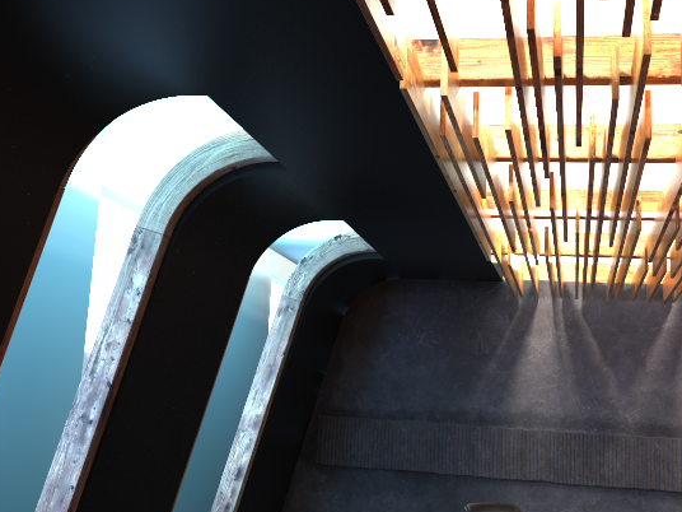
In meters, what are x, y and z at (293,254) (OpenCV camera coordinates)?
(-0.56, -0.03, 13.18)

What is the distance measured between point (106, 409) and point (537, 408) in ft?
17.6

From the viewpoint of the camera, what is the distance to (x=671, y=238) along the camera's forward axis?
6946 millimetres

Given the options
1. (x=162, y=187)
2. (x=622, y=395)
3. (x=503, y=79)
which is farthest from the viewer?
(x=622, y=395)

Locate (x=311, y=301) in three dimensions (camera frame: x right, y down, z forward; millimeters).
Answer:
(-257, 374, 9528)

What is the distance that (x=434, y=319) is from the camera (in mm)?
10768

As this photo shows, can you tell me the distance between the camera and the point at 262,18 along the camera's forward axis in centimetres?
376

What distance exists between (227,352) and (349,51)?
755cm

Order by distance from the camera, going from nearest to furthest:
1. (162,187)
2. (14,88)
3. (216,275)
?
(14,88), (162,187), (216,275)

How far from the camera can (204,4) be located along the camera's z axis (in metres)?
3.65

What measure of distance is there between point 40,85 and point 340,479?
716 centimetres

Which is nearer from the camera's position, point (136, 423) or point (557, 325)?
point (136, 423)

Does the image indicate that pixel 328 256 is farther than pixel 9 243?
Yes

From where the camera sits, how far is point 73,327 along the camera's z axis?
7779 millimetres

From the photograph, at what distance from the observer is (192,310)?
22.5 feet

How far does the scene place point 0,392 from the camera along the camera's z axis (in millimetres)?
6811

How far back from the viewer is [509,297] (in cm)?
1066

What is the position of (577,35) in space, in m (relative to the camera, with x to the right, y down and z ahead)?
(0.72, -0.68, 3.42)

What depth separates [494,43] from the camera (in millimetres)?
4517

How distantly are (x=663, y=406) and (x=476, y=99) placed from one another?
6.27m

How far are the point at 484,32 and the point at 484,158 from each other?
0.66 m

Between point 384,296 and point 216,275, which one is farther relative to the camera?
point 384,296

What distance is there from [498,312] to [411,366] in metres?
0.96
